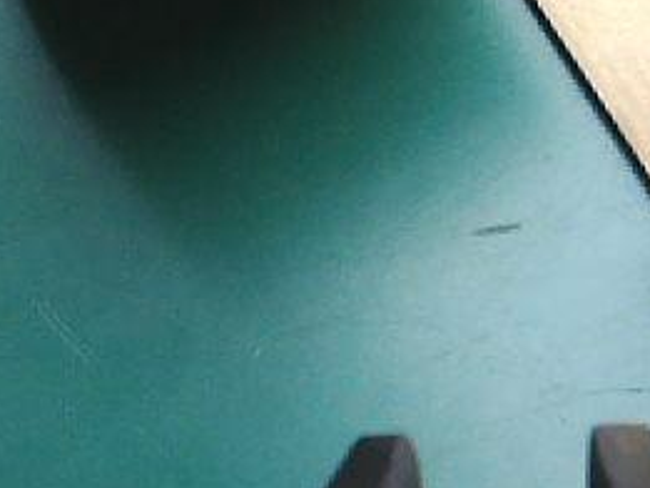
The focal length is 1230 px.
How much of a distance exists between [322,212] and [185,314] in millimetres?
32

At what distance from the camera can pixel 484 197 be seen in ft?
0.772

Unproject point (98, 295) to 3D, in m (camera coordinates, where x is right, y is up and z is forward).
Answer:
(-0.043, -0.010, 0.244)

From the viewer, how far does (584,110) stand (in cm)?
23.7

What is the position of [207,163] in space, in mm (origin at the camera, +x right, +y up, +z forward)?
(-23, 16, 249)

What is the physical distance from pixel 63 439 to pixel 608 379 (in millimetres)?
100

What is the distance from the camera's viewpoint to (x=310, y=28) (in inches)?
10.01

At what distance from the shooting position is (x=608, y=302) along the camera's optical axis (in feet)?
0.736

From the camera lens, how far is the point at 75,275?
0.246 meters

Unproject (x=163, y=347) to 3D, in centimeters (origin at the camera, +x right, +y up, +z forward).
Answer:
(-3.0, -1.9, 23.8)

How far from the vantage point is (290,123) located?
24.8 cm

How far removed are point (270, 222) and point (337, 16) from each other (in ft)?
0.152

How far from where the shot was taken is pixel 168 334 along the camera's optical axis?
0.783ft

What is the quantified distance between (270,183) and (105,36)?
0.161 ft

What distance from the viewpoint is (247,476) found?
0.226m

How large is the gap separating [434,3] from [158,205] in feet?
0.226

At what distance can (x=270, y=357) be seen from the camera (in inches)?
9.19
